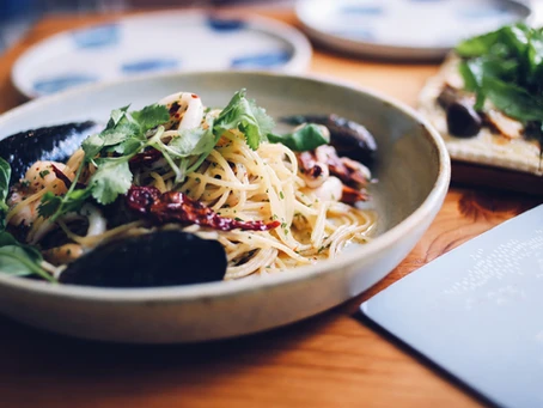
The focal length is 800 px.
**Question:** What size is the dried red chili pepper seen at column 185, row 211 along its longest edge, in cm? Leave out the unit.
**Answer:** 6.2

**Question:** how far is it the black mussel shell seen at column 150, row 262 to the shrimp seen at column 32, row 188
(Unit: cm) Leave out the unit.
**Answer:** 8.8

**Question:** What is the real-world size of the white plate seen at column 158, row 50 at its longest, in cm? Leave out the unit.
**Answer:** 21.6

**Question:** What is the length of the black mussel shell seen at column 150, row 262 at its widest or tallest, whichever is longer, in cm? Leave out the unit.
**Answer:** 6.2

